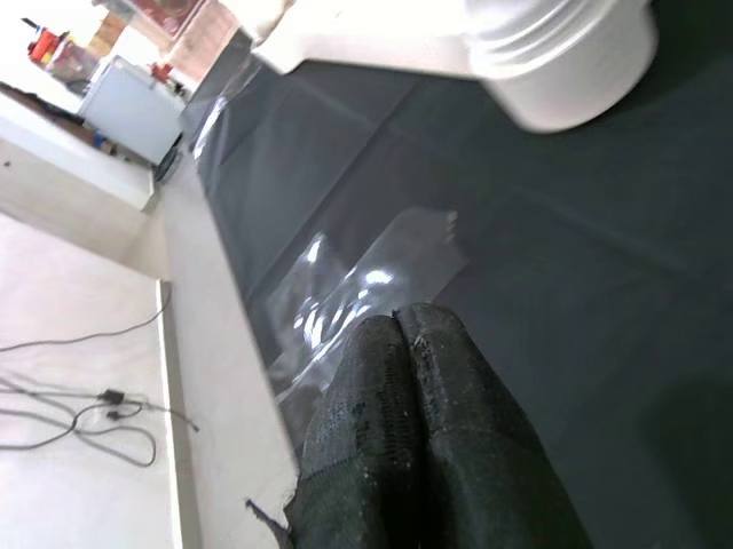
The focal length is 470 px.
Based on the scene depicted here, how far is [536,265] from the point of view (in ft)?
0.52

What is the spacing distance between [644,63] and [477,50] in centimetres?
5.5

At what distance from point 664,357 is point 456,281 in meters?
0.07

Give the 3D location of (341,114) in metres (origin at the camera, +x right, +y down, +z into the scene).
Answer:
(-0.018, -0.107, 0.307)

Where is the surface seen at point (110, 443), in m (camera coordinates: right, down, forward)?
(-0.664, 0.432, 1.186)

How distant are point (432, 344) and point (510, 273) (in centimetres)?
9.7

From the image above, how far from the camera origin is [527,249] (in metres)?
0.16

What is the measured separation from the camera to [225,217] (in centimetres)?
36.5

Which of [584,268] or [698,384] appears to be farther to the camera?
[584,268]

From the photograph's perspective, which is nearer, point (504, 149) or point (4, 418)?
point (504, 149)

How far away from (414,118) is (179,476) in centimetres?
127.4

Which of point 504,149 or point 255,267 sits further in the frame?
point 255,267

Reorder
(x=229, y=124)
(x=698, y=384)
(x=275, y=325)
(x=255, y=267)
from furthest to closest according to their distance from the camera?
(x=229, y=124), (x=255, y=267), (x=275, y=325), (x=698, y=384)

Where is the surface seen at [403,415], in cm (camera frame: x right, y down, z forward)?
(0.5, 1.9, 6.4)

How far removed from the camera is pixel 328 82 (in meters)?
0.34

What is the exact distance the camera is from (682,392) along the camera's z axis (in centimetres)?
11.3

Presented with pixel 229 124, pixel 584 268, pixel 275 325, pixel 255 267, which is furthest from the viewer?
pixel 229 124

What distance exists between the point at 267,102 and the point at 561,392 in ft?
1.22

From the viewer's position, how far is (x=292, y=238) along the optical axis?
0.915 ft

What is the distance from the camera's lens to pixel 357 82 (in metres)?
0.31

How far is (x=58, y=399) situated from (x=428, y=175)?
1329mm

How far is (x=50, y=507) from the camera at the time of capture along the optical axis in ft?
3.20

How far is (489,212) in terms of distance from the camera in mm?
181
